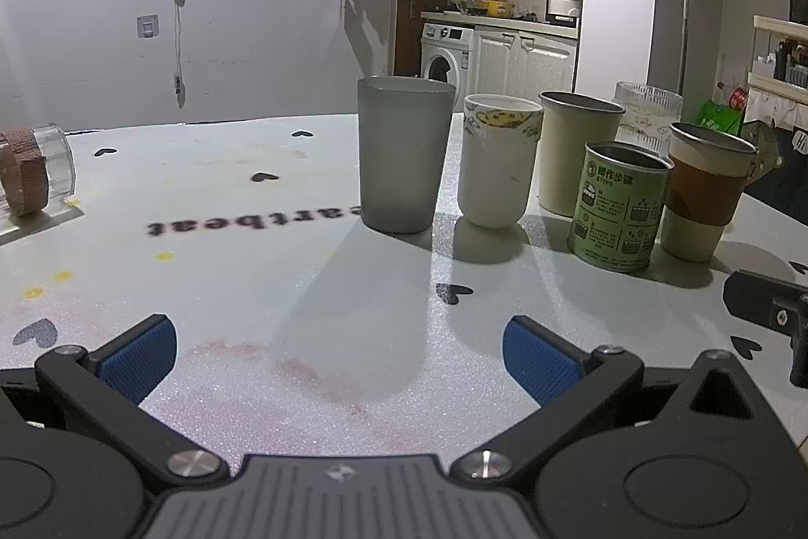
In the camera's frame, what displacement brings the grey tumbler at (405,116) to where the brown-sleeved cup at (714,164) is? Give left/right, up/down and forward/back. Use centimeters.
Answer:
right by 24.5, then down by 3.1, then back by 4.3
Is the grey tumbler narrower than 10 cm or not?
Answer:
Yes
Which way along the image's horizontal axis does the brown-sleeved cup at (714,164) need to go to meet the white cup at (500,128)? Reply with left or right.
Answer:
left
